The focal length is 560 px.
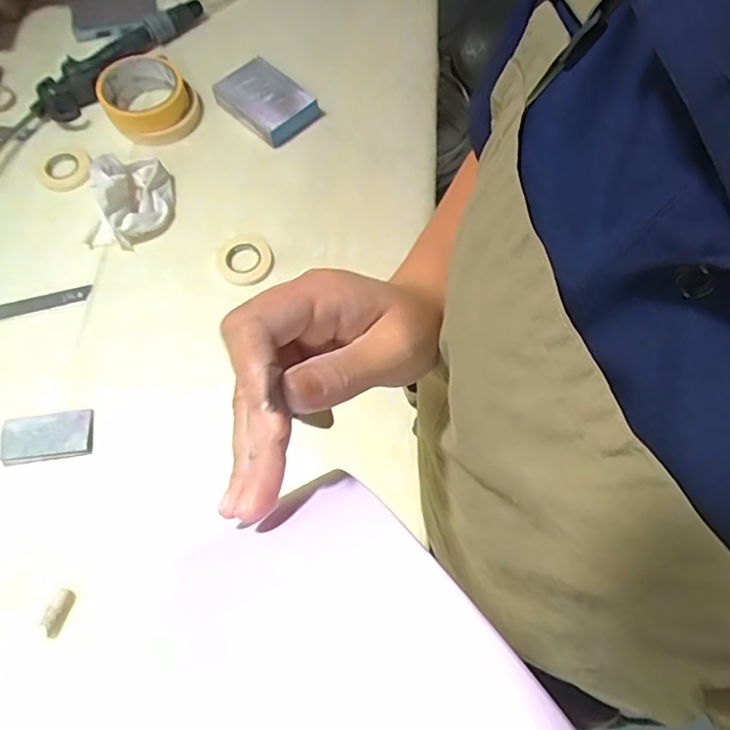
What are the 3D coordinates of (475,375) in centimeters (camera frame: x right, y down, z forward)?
(4.2, 0.4, 21.4)

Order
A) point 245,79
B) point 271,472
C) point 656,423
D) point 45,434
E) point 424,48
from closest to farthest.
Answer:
point 656,423, point 271,472, point 45,434, point 245,79, point 424,48

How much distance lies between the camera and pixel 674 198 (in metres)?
0.161

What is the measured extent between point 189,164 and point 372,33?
281 millimetres

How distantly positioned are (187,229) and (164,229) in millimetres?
23

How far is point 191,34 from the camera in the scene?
646 millimetres

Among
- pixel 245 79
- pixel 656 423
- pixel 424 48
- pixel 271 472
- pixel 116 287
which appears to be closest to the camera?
pixel 656 423

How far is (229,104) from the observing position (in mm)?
602

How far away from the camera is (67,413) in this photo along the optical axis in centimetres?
49.6

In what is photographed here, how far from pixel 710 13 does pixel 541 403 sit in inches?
4.52

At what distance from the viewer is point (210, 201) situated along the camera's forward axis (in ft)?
1.921

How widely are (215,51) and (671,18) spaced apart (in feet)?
2.189

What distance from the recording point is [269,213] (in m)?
0.583

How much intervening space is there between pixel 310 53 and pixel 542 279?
0.625m

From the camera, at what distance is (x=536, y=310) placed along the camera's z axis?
0.620ft

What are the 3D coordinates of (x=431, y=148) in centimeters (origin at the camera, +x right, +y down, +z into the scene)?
(7.4, -24.3, 62.5)

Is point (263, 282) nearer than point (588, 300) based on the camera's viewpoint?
No

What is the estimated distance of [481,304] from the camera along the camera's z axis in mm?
211

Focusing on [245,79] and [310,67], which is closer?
[245,79]

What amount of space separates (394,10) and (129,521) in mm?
645

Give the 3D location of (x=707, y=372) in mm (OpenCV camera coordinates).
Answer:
(92, 2, 149)

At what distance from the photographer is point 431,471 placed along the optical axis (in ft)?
0.974

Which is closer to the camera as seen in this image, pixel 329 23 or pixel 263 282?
pixel 263 282
